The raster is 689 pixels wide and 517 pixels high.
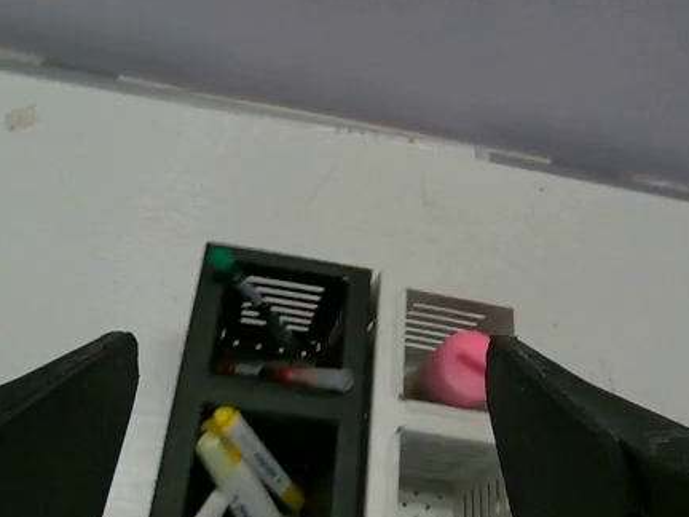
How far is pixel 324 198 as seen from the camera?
1.925 feet

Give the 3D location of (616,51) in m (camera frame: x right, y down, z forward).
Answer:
(0.245, -0.186, 0.573)

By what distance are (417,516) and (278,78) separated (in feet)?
1.385

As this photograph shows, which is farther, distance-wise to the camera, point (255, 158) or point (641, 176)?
point (641, 176)

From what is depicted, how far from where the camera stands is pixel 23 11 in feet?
1.889

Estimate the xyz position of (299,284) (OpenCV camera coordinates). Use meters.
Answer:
(-0.030, 0.017, 0.405)

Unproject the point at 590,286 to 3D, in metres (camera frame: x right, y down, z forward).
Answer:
(0.236, 0.027, 0.604)

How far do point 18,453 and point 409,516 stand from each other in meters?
0.384

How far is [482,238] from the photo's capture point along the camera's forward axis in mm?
604

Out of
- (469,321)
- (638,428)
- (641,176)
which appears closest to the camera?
(638,428)

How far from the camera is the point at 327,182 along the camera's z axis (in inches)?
23.50

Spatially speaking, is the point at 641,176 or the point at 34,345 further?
the point at 641,176

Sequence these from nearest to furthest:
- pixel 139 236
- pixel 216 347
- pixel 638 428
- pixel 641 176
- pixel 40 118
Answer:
pixel 638 428 < pixel 216 347 < pixel 139 236 < pixel 40 118 < pixel 641 176

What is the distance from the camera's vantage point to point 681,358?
584 millimetres

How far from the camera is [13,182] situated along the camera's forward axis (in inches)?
20.65

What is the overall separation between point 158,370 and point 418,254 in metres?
0.251

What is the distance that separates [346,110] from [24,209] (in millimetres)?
323

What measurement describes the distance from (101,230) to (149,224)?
3.9 centimetres

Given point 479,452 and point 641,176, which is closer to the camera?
point 479,452

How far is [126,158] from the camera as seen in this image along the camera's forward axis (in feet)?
1.841

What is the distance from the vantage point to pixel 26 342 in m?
0.460

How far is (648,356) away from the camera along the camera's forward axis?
57.7 cm

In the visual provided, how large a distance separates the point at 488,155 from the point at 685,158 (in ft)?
0.705
